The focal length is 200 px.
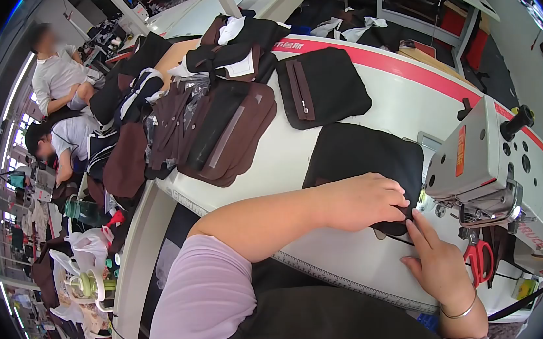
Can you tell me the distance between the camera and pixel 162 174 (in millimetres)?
433

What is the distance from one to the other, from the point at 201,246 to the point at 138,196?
0.318 meters

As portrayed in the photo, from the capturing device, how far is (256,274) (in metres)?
0.445

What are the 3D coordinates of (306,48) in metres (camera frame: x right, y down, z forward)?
(0.086, -0.313, 0.446)

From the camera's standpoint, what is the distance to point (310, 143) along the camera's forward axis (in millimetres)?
371

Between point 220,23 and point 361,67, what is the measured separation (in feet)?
1.316

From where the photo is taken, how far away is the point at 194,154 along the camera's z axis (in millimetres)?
426

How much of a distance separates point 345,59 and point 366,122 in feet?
0.579

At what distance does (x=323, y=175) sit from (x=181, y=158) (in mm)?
309

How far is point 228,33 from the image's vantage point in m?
0.442

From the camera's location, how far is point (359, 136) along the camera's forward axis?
0.343m

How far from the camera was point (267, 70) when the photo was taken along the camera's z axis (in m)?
0.434

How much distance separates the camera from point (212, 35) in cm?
47.6

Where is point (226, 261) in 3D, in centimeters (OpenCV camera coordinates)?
(-6.3, 12.8, 25.5)

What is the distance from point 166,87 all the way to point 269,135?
1.458ft

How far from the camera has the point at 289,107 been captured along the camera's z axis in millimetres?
395

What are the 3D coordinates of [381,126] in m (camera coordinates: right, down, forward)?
(0.204, -0.082, 0.331)

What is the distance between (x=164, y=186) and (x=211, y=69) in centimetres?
31.2

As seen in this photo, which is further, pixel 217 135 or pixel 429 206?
pixel 217 135

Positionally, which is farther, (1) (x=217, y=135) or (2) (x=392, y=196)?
(1) (x=217, y=135)
